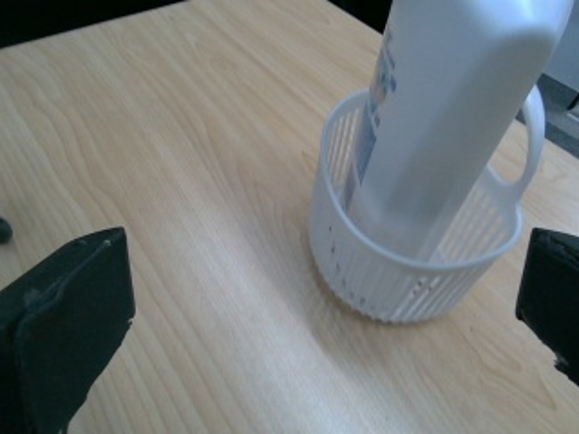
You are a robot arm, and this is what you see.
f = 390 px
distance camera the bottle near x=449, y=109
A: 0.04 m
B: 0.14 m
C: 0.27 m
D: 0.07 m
B
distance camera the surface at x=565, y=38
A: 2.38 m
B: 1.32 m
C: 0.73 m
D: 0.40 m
B
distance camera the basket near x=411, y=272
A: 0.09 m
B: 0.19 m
B
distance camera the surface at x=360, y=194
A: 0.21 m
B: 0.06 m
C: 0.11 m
A
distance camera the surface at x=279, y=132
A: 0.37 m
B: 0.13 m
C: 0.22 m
A
